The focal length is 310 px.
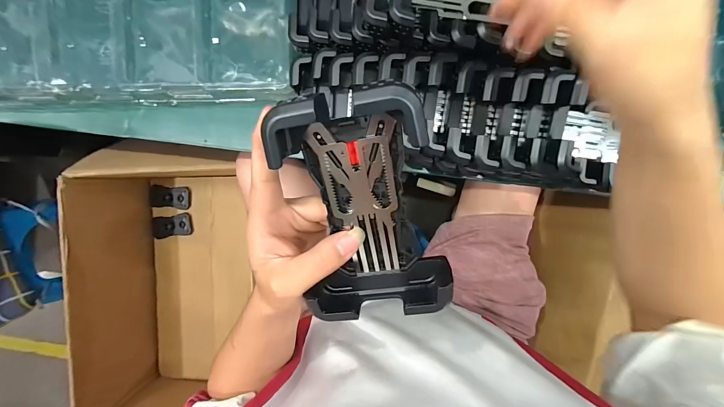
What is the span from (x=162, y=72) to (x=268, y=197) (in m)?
0.349

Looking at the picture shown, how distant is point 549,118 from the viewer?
1.020 feet

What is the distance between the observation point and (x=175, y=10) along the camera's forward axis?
1.349ft

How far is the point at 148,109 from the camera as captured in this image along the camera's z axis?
0.413 metres

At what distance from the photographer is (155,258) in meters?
0.865

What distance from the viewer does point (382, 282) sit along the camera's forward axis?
22.6cm

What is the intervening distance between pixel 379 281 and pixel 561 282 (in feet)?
1.818

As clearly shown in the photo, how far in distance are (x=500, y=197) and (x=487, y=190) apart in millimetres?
21

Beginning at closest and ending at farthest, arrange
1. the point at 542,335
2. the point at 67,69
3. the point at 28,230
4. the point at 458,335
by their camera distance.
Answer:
the point at 458,335 → the point at 67,69 → the point at 542,335 → the point at 28,230

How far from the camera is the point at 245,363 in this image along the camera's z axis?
318 mm

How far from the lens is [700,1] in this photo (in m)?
0.147

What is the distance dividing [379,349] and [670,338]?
0.258m

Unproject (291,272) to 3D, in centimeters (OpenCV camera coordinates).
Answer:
(-4.6, 4.5, 20.2)

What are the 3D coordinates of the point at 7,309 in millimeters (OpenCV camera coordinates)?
(-915, 275, 803)

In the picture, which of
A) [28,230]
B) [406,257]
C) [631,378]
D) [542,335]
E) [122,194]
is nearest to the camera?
[406,257]

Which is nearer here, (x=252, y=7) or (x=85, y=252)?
(x=252, y=7)

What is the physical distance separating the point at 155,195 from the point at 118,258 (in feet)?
0.602

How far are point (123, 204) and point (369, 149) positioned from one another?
2.672ft

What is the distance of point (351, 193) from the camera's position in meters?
0.199

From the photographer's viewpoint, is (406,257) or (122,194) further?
(122,194)

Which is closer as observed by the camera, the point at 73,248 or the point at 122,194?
the point at 73,248

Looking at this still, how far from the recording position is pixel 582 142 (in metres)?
0.324

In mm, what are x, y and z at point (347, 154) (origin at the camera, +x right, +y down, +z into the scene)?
(-9, -30, 188)
